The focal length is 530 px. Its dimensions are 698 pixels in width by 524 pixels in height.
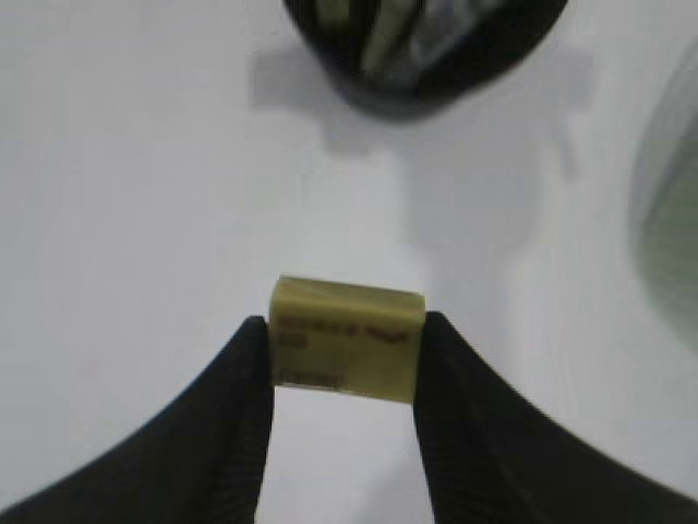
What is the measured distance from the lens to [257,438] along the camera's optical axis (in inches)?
3.95

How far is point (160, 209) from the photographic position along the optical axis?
0.25 meters

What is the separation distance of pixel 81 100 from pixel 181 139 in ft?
0.16

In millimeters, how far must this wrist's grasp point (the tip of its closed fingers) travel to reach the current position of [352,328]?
18

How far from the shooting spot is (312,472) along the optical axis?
0.27 m

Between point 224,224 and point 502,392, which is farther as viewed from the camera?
point 224,224

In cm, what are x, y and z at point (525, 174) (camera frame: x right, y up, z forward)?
(7.8, 3.1, 24.3)

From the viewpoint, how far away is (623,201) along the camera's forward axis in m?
0.24

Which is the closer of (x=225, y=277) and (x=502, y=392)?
(x=502, y=392)

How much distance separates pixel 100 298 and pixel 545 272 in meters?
0.21

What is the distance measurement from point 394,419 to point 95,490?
21.9 centimetres

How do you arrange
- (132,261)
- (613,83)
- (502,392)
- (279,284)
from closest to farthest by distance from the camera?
(502,392) < (279,284) < (613,83) < (132,261)

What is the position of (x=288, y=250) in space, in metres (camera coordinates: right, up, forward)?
(-0.030, -0.004, 0.254)

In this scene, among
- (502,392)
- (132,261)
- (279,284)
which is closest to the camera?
(502,392)

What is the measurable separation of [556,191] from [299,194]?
0.385ft

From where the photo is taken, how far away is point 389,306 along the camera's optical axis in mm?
107

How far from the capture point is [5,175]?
0.26 m

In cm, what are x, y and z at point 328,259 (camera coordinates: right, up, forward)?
(-1.1, -0.8, 25.4)

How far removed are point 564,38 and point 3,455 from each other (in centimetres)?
34.2

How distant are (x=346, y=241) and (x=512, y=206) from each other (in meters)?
0.08

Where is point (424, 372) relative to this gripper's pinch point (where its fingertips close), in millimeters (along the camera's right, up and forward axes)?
(16, 0, -16)

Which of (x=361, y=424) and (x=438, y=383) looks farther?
(x=361, y=424)

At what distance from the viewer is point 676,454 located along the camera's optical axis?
263 millimetres

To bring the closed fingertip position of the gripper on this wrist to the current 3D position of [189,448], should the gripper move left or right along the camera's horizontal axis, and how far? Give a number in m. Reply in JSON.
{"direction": "left", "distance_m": 0.020}

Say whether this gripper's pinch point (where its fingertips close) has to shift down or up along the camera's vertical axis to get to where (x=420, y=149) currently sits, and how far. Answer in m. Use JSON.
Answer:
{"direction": "up", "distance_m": 0.068}

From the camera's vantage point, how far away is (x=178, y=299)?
0.858ft

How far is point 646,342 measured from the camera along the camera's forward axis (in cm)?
25.4
